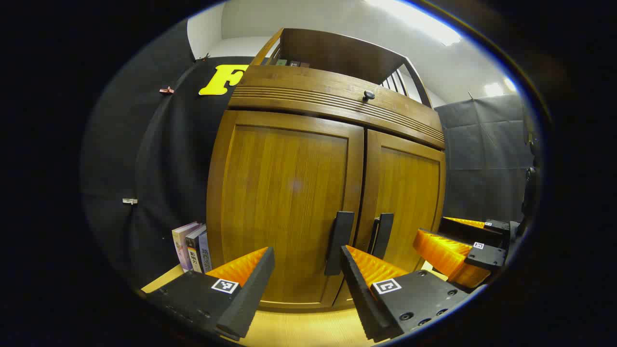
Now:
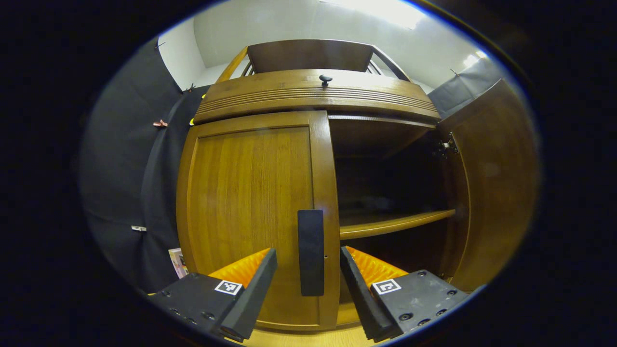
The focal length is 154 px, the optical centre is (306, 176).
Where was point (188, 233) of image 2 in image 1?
[220, 220]
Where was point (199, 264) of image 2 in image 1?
[227, 250]
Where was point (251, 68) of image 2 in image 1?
[278, 51]
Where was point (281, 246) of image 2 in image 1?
[312, 238]
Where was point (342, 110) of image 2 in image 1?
[377, 129]
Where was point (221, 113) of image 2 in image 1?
[264, 104]
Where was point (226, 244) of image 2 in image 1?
[261, 232]
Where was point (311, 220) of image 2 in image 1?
[345, 220]
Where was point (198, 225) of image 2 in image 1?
[232, 215]
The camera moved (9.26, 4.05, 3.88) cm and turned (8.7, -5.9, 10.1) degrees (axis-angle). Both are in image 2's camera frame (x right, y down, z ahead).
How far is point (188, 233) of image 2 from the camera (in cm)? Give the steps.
Match in image 1: (220, 220)
Lens distortion: too large to triangulate
Depth by eye ≈ 19.0 cm
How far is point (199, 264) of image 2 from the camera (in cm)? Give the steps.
Match in image 1: (227, 250)
Lens distortion: too large to triangulate
Depth by eye ≈ 17.9 cm
